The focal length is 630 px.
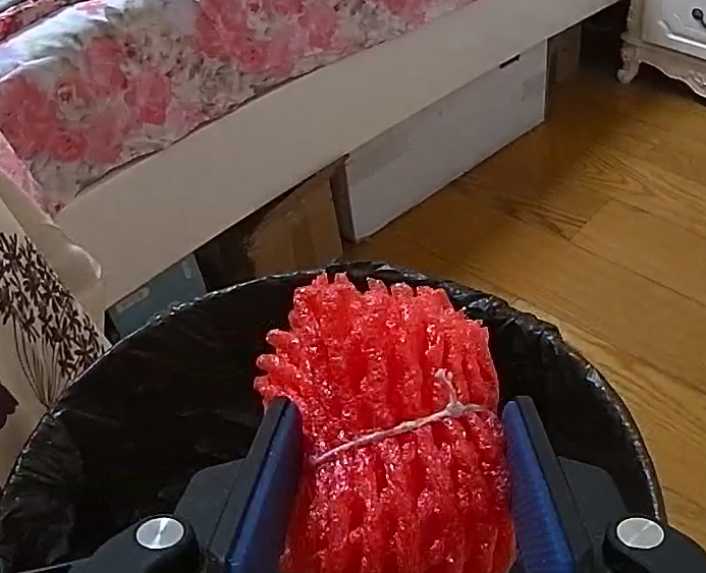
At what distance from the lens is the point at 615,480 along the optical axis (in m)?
0.224

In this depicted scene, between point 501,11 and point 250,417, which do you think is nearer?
point 250,417

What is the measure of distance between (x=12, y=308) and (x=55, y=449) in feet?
0.349

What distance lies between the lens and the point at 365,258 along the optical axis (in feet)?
3.854

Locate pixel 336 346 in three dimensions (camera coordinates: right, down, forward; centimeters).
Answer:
(-0.3, 1.1, 12.0)

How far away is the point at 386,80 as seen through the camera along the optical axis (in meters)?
0.990

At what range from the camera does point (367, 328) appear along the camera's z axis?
0.120m

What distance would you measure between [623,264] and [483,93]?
0.459 meters

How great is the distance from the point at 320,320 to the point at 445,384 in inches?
1.16

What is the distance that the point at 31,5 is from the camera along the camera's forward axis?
590mm

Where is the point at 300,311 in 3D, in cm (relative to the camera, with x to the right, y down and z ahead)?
(-1.1, 0.5, 13.0)

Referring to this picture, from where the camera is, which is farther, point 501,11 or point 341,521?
point 501,11

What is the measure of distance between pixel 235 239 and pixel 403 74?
15.29 inches

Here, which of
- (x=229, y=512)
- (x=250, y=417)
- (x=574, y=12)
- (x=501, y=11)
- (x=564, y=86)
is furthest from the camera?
(x=564, y=86)

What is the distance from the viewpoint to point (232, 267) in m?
0.999

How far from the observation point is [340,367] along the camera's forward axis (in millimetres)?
117

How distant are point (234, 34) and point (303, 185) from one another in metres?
0.313

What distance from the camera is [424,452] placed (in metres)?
0.105

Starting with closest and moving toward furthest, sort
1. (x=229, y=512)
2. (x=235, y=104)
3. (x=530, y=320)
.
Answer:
(x=229, y=512), (x=530, y=320), (x=235, y=104)

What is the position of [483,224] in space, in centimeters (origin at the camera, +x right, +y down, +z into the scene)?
(25.6, -12.2, 121.5)

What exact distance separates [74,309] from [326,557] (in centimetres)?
37.7

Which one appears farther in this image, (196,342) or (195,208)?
(195,208)

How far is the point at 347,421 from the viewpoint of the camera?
4.35 inches
